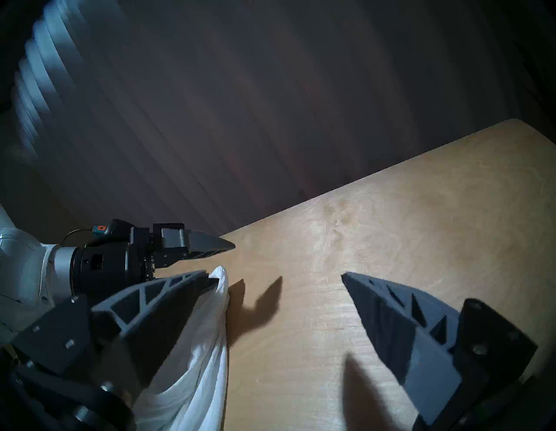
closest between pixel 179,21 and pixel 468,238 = pixel 468,238
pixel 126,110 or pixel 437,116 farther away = pixel 126,110
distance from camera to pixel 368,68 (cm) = 66.4
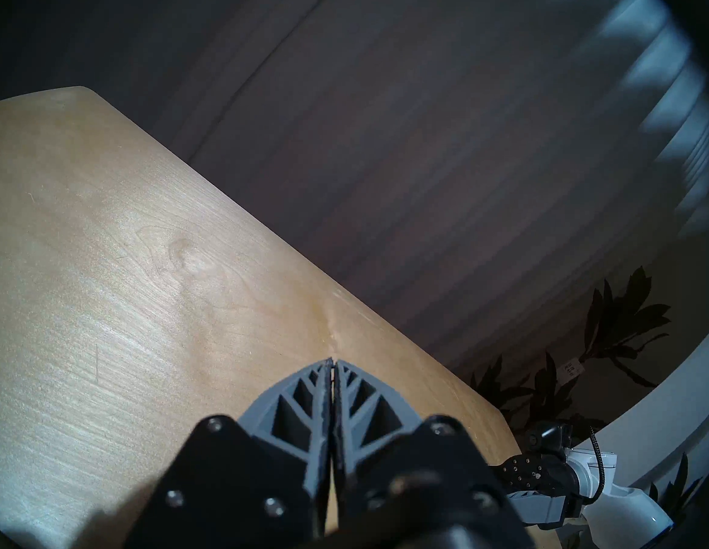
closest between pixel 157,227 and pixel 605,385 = pixel 157,227
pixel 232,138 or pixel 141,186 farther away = pixel 232,138
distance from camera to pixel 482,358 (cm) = 147.5
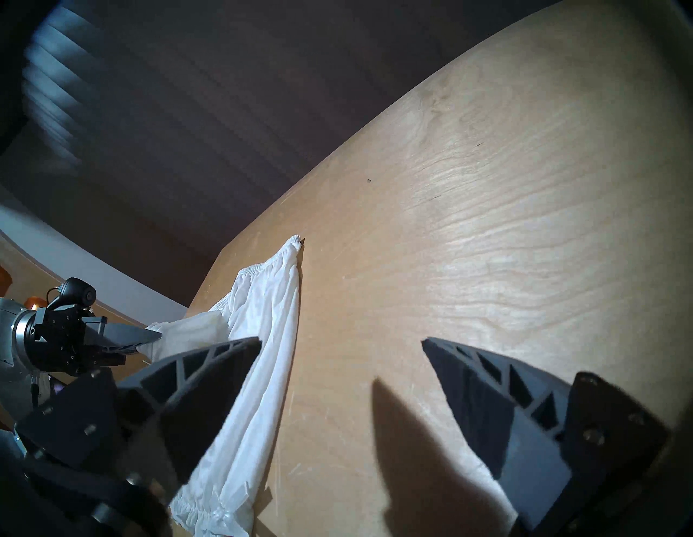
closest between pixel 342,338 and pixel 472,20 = pixel 342,338
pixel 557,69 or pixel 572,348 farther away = pixel 557,69
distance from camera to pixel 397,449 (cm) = 11.3
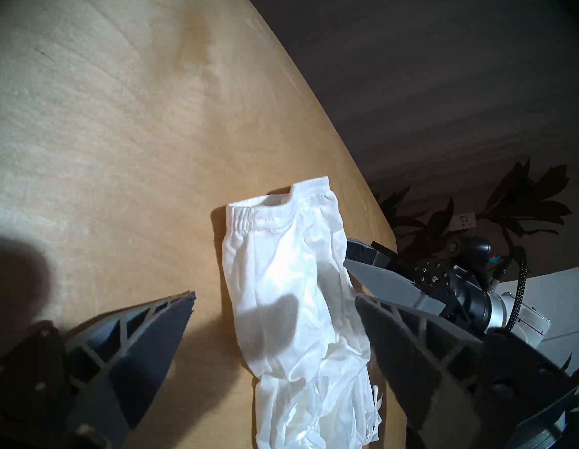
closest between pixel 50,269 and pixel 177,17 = pixel 50,269
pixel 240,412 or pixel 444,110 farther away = pixel 444,110
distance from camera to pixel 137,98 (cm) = 11.3
